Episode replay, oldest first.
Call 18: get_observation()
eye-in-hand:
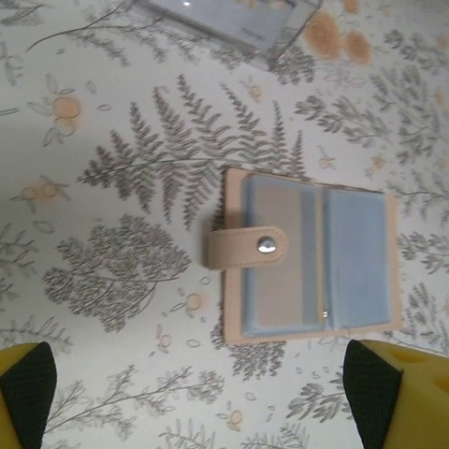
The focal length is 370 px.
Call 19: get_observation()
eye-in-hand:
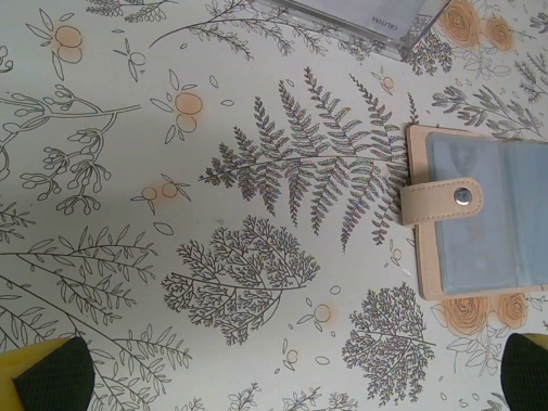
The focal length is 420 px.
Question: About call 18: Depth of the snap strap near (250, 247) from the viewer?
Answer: The depth is 19.4 cm.

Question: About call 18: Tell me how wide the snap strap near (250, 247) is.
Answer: Probably around 2.1 cm.

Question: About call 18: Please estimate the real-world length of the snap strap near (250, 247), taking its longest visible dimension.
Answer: Estimated 4.4 cm.

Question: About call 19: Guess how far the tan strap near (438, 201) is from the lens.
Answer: Around 22.8 cm.

